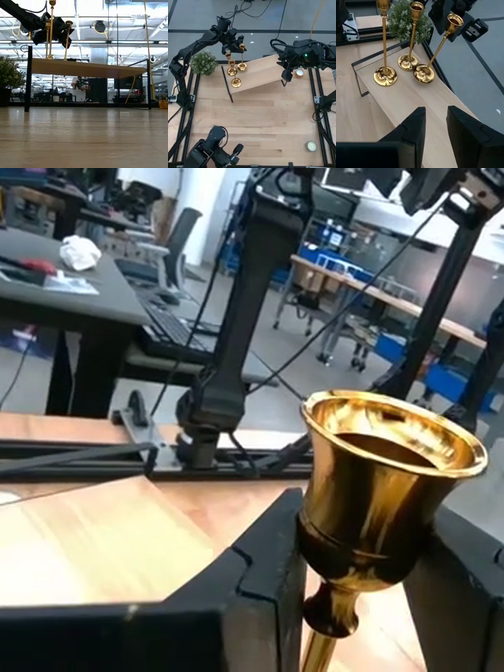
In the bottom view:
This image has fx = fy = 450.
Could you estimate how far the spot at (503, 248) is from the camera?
481.4 cm.

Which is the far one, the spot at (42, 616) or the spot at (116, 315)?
The spot at (116, 315).

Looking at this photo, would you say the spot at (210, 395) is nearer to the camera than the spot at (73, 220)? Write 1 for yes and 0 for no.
1

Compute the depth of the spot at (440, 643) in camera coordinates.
7.3 cm.

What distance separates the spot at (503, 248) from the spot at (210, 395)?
541.6 cm.

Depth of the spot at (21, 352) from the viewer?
288.0 cm.

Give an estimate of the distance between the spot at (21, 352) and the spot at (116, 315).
233.0 cm.

